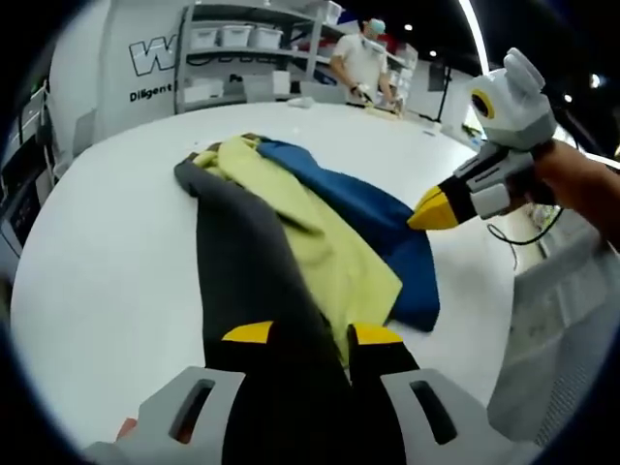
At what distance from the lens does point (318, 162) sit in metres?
0.333

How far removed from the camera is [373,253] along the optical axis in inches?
6.36

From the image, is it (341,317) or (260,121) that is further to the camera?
(260,121)

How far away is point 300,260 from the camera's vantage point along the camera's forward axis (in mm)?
145

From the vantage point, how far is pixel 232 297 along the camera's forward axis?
0.413 feet

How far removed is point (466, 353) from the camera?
115 millimetres

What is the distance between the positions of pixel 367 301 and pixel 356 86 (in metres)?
1.601

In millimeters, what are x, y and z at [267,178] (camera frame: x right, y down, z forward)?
(-51, -59, 218)

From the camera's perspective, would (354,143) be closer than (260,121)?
Yes

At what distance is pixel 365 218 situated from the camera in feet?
0.608

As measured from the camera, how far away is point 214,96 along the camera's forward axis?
161.7 centimetres

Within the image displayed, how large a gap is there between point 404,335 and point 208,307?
5.64 inches

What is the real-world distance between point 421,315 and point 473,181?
11.0 cm

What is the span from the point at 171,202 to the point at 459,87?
5816 millimetres

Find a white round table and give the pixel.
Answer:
(108,242)

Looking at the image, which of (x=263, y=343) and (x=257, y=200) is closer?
(x=263, y=343)

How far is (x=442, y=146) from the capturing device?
2.579ft

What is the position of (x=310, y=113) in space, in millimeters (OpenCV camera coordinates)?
(-16, -480, 740)
